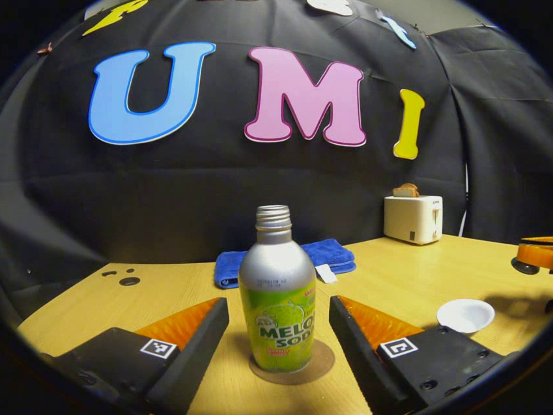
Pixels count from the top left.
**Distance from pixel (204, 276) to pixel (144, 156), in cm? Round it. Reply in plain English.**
33 centimetres or so.

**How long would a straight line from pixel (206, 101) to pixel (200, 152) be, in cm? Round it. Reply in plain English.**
The distance is about 13 centimetres.

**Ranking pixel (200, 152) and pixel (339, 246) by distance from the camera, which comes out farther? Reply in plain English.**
Pixel (339, 246), it's more distant.

